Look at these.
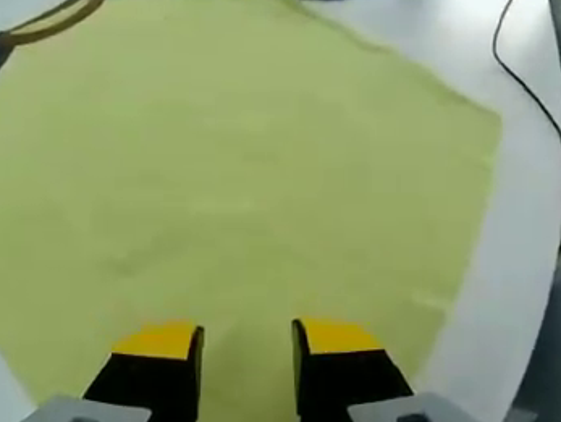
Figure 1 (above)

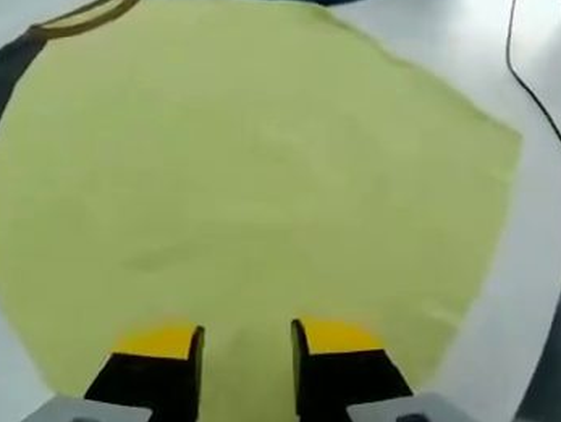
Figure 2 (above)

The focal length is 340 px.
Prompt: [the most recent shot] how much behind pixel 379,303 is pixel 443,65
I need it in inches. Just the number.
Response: 4.9

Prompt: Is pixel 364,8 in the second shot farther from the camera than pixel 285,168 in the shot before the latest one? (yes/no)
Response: yes

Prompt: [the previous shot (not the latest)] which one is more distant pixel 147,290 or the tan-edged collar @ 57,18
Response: tan-edged collar @ 57,18

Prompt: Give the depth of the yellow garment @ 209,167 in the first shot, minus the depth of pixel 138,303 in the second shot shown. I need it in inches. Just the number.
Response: 1.5

